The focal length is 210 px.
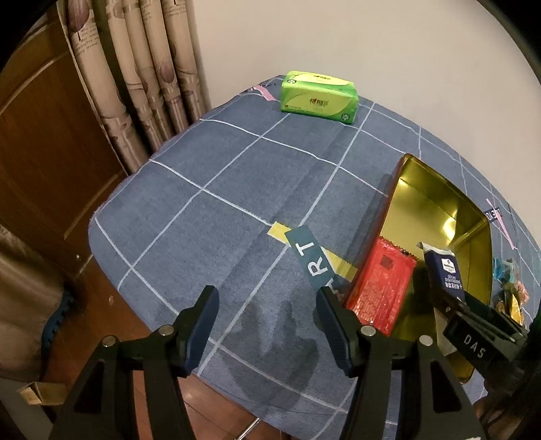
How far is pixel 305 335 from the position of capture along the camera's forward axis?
0.16 metres

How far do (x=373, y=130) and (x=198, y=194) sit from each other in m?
0.32

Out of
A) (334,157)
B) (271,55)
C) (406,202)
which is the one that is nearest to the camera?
(406,202)

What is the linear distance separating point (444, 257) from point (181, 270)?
0.901 ft

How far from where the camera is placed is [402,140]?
306mm

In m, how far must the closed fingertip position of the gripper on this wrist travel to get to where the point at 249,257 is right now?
0.07

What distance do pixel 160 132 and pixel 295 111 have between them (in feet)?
1.82

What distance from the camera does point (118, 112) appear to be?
1.409ft

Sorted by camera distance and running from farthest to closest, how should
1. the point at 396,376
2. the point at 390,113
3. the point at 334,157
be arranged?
the point at 390,113 → the point at 334,157 → the point at 396,376

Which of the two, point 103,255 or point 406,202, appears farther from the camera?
point 406,202

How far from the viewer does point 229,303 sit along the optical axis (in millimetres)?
177

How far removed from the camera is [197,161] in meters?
0.27

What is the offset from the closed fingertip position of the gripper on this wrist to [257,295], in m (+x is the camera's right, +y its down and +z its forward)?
(-0.008, 0.021, 0.050)

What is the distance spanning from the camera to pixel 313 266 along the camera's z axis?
0.19 metres

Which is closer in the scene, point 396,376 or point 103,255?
point 396,376

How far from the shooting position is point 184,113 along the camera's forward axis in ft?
2.15

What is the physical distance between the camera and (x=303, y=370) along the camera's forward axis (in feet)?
0.49

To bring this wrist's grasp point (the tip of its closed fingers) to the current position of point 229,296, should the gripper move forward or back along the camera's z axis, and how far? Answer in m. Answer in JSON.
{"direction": "forward", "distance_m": 0.049}

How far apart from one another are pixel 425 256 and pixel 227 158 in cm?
27.1

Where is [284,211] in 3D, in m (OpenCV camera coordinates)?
(0.019, -0.024, 0.225)

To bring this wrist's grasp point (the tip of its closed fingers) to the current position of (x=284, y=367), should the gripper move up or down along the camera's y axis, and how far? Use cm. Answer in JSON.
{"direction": "down", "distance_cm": 7.9}

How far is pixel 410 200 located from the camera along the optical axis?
9.25 inches

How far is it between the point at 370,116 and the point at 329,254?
0.34 m

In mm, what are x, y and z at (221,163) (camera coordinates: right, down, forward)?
(-61, -94, 263)

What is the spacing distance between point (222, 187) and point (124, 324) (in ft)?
2.42

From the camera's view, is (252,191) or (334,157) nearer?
(252,191)

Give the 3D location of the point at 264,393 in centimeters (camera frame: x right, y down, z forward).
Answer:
(-0.2, 13.6, 13.8)
